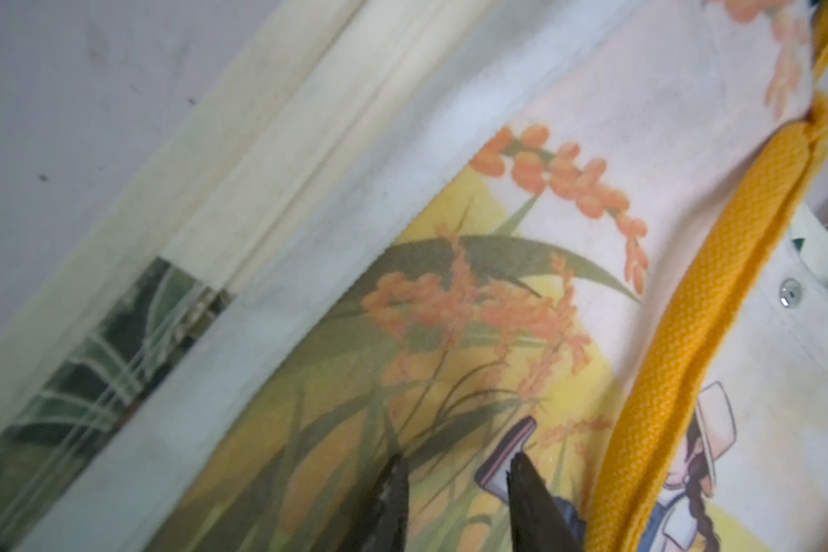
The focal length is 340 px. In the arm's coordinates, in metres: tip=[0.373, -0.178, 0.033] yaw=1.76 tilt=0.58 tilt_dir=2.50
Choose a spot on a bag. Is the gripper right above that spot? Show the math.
Bag: at (559, 247)
Going straight down, the gripper lands at: (448, 459)
Gap right in the picture ≈ 0.032 m
Gap up in the picture ≈ 0.058 m
Picture right, in the arm's axes = (cos(yaw), sin(yaw)) = (cos(1.76), sin(1.76)) = (-0.188, 0.982)
Picture up, in the arm's axes = (-sin(yaw), cos(yaw)) = (-0.982, -0.188)
Move = gap right * picture right + gap up * picture up = 0.032 * (-0.188, 0.982) + 0.058 * (-0.982, -0.188) = (-0.063, 0.021) m
New position = tip + move = (0.373, -0.178) + (-0.063, 0.021) = (0.310, -0.157) m
Distance to move = sqrt((-0.063)^2 + 0.021^2) = 0.066 m
Lined up (within 0.02 m)? 0.066 >= 0.02, so no
